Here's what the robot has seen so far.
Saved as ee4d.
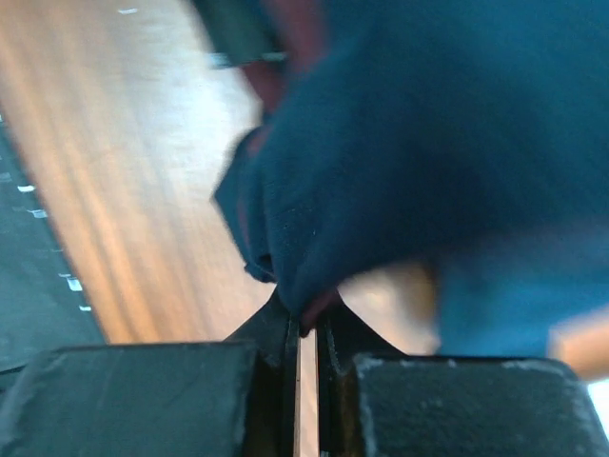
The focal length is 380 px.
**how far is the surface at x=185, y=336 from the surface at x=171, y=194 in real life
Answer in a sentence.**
The surface at x=185, y=336 lies at a distance from the surface at x=171, y=194 of about 3.5 inches.

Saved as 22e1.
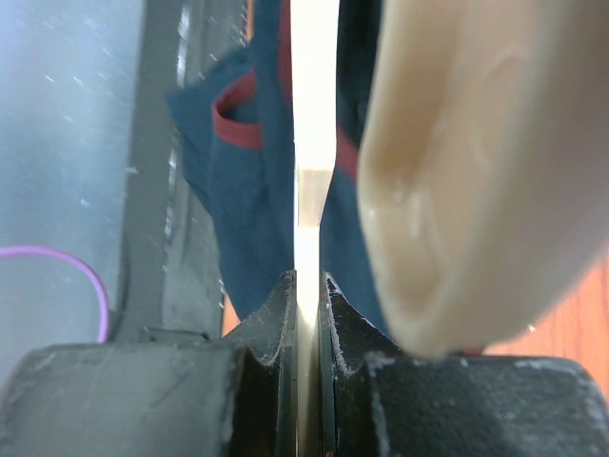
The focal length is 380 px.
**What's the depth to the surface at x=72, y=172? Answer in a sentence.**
The image puts the surface at x=72, y=172 at a depth of 15.3 inches.

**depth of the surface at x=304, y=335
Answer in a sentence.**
Seen from the camera, the surface at x=304, y=335 lies at a depth of 3.9 inches.

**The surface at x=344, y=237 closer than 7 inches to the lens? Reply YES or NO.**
NO

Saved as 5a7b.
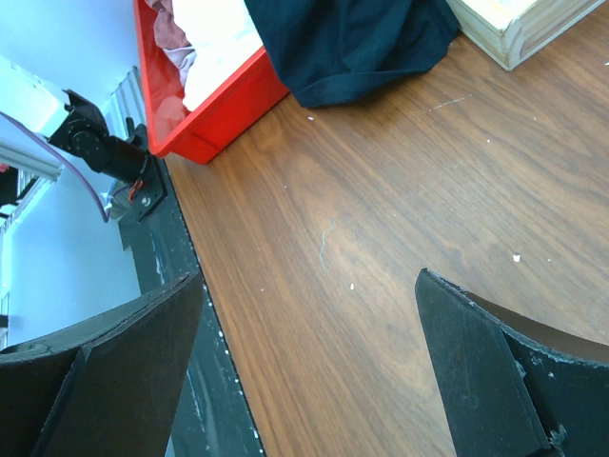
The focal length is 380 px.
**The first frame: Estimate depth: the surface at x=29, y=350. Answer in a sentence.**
In camera coordinates, the surface at x=29, y=350 has a depth of 8.6 inches.

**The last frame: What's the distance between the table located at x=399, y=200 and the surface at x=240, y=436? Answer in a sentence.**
Taking depth into account, the table located at x=399, y=200 and the surface at x=240, y=436 are 11.0 inches apart.

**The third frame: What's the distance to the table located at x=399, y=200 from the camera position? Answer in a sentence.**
The table located at x=399, y=200 has a depth from the camera of 13.8 inches.

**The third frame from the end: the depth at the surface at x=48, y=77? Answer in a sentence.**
The distance from the camera to the surface at x=48, y=77 is 6.4 inches.

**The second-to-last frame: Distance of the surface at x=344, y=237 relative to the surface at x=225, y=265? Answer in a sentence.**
A straight line from the surface at x=225, y=265 to the surface at x=344, y=237 would be 4.4 inches long.

